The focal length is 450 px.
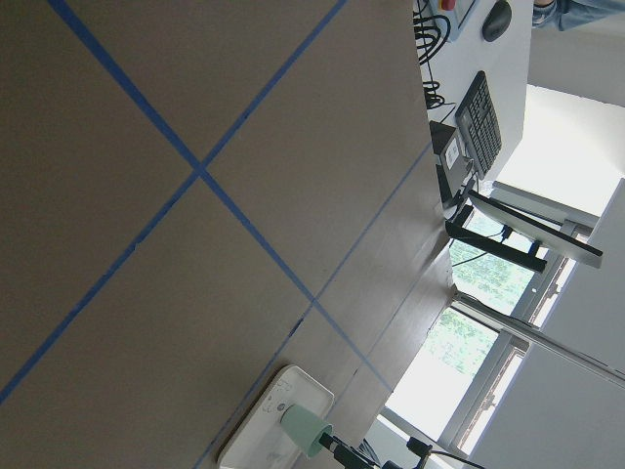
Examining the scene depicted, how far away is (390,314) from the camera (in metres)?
1.13

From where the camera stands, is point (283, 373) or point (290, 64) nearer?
point (290, 64)

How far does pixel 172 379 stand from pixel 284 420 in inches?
14.72

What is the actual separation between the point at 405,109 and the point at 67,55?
0.55 meters

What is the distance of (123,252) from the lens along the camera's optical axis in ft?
1.51

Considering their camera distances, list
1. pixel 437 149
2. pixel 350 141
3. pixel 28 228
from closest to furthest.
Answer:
pixel 28 228, pixel 350 141, pixel 437 149

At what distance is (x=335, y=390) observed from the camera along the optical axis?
41.71 inches

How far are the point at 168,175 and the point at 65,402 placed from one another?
266 millimetres

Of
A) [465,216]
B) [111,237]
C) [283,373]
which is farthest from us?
[465,216]

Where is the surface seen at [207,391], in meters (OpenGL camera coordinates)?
(-0.156, -0.230, -0.672)

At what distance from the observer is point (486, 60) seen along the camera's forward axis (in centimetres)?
117.1

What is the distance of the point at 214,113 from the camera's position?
474 millimetres

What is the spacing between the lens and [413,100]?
778 millimetres

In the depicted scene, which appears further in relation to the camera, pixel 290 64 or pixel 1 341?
pixel 290 64

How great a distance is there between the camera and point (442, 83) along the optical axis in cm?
103.9

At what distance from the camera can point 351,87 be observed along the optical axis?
0.63 m

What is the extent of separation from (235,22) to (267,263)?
1.061 feet

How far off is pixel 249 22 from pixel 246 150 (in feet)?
0.45

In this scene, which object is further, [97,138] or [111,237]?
[111,237]

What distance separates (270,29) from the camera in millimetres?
484

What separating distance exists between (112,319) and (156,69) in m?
0.26

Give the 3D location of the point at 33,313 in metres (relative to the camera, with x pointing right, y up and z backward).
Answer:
(-0.255, -0.070, -0.413)

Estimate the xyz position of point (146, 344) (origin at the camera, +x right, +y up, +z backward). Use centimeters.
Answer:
(-19.6, -12.8, -53.8)
